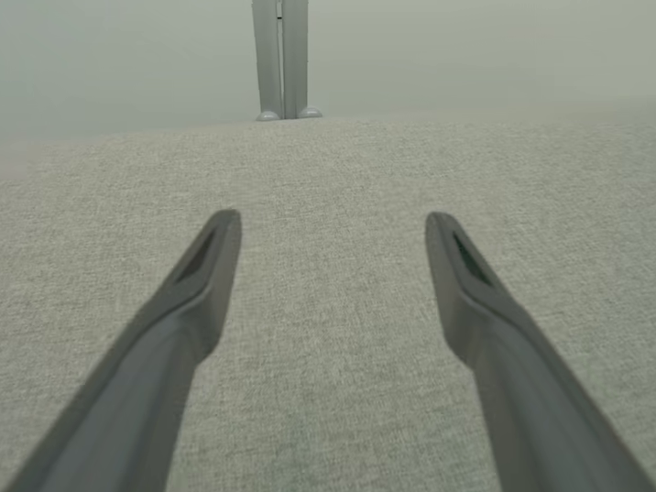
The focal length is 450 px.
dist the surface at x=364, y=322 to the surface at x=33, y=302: 5.7 in
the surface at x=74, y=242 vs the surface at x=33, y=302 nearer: The surface at x=33, y=302
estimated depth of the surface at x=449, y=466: 5.9 in
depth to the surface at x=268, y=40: 23.8 in
